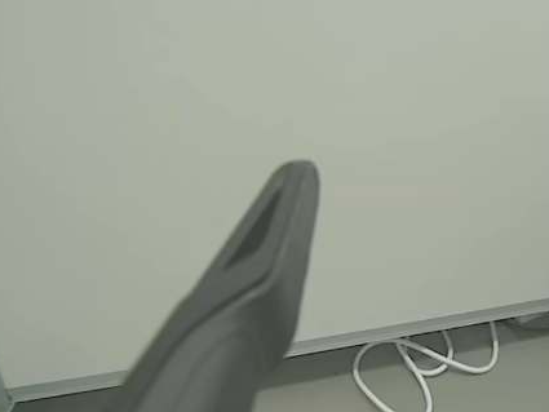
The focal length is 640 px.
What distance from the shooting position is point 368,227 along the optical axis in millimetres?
770

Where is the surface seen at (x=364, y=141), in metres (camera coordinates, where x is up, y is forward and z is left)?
(0.072, 0.719, -0.100)

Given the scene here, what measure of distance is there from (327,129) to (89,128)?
0.242 metres

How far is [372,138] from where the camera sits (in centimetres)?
71.6

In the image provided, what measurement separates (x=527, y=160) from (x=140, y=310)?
492 mm

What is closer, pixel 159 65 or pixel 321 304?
pixel 159 65

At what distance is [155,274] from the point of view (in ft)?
2.640

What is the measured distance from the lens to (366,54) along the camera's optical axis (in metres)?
0.672

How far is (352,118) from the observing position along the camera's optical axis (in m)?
0.706

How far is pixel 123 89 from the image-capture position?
0.702m

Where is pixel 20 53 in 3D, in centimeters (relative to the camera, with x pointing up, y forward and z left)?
(15.1, 69.1, 24.1)

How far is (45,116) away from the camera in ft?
2.365

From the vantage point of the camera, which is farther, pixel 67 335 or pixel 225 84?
pixel 67 335

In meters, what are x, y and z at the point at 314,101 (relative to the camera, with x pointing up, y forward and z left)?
(0.113, 0.699, -0.043)

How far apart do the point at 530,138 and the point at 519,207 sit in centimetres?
9.3

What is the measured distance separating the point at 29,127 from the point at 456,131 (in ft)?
1.467

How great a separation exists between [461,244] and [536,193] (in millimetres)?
115

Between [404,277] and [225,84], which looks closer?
[225,84]

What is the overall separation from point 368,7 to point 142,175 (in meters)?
0.303

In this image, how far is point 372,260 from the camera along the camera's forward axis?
79.1 centimetres

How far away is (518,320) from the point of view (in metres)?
0.898
